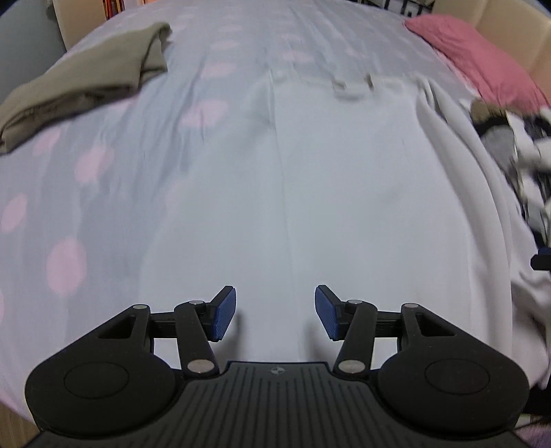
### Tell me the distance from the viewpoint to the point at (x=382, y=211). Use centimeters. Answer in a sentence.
The camera sees the point at (x=382, y=211) at a depth of 27.0 cm.

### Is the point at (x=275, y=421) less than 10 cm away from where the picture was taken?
Yes

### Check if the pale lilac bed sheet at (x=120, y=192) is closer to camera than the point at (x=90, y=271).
No

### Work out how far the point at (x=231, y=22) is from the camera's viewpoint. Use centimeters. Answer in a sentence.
The distance between the lens and the point at (x=231, y=22) is 58.6 cm.

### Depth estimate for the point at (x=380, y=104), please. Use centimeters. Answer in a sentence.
The point at (x=380, y=104) lies at roughly 38.2 cm from the camera.

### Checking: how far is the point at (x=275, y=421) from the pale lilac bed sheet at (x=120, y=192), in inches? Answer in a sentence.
Between the point at (x=275, y=421) and the pale lilac bed sheet at (x=120, y=192), the distance is 11.8 in.

